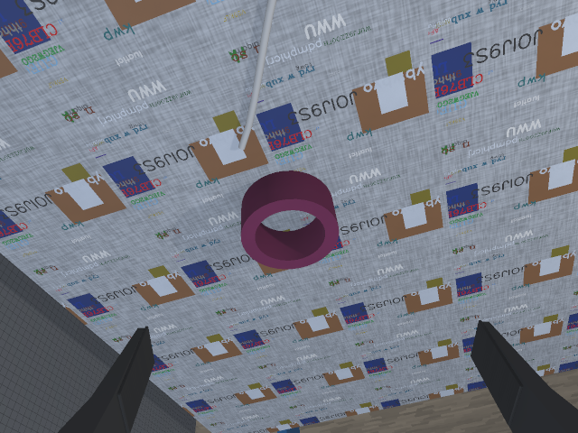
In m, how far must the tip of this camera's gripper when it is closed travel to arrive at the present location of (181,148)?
0.338

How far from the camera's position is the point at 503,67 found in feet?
1.337

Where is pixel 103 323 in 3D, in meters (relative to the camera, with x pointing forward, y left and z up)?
(0.630, 0.268, -0.154)

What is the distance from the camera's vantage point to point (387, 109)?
429 mm

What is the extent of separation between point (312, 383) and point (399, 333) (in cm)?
20.1

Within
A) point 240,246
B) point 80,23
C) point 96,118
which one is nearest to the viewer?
point 80,23

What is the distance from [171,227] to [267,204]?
0.143m

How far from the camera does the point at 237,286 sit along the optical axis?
59.5 centimetres

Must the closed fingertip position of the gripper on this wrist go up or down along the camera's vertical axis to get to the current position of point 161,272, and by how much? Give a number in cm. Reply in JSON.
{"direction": "down", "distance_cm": 3.1}

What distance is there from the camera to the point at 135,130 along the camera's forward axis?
42.5 cm

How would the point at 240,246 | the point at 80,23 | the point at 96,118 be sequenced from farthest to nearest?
1. the point at 240,246
2. the point at 96,118
3. the point at 80,23

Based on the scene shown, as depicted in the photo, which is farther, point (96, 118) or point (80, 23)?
point (96, 118)

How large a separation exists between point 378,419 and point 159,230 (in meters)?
2.382

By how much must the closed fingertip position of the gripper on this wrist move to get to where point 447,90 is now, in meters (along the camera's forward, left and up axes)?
(0.274, -0.144, 0.163)

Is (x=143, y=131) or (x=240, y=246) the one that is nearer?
(x=143, y=131)

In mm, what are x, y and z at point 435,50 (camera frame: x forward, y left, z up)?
(393, -132, 149)

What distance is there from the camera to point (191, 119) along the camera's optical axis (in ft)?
1.383

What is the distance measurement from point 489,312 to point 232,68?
542mm

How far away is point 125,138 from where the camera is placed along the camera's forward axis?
0.431 m

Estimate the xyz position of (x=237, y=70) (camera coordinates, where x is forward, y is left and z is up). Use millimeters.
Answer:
(392, 47, 131)

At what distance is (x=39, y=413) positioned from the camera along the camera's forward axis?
604mm

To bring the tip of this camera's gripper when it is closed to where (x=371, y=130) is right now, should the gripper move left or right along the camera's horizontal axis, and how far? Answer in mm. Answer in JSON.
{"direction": "right", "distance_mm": 76}

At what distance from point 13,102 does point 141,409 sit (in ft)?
2.090

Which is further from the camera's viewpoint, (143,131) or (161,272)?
(161,272)

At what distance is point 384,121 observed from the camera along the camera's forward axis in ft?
1.436

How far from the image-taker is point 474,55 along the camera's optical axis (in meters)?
0.398

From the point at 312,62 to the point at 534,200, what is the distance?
327 millimetres
